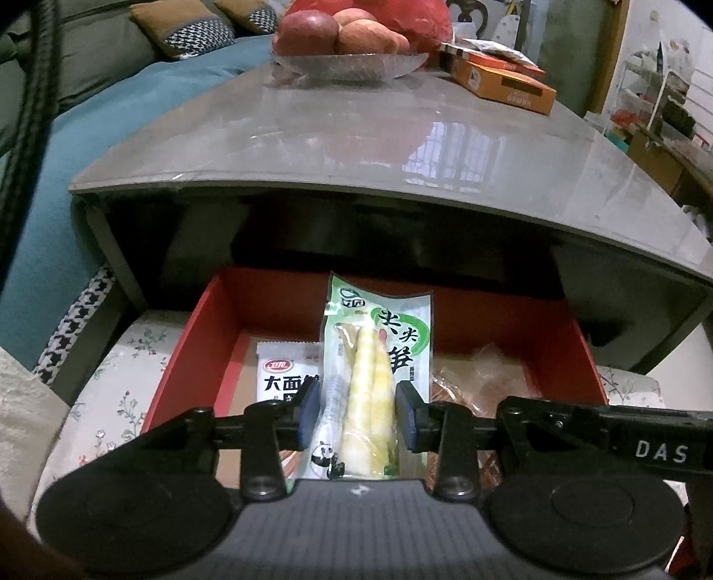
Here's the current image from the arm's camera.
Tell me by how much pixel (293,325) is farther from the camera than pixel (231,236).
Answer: Pixel (293,325) is farther by 5.0 centimeters.
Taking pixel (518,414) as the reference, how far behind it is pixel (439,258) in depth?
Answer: It's 13.0 centimeters farther away.
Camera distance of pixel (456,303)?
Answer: The camera is 24.4 centimeters from pixel (456,303).
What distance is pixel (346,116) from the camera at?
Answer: The depth is 25.6 centimeters.
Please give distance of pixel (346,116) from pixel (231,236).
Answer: I'd say 14.6 centimeters.
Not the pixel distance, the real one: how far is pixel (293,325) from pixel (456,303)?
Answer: Around 13.2 centimeters, point to point.
